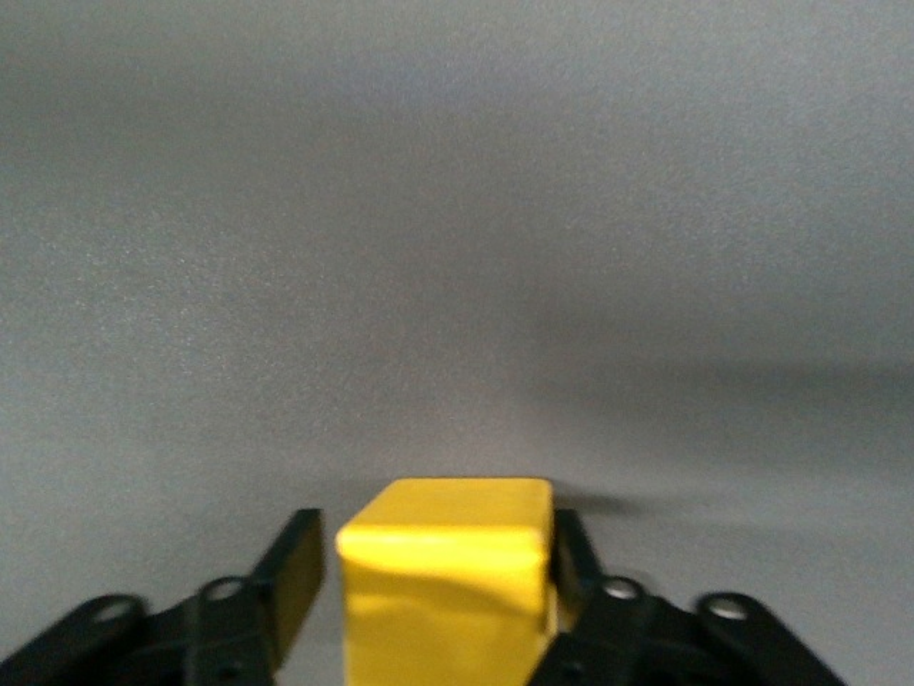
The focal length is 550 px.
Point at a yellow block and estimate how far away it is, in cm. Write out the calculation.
Pixel: (446, 556)
Edge pixels: (344, 582), (547, 582)
Apparent size = 547 - 344 = 203 px
Real size ≈ 4.5 cm
Depth = focal length · real size / apparent size = 550 · 4.5 / 203 = 12.2 cm
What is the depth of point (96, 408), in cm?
17.5
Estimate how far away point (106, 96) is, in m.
0.17
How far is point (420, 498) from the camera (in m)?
0.15
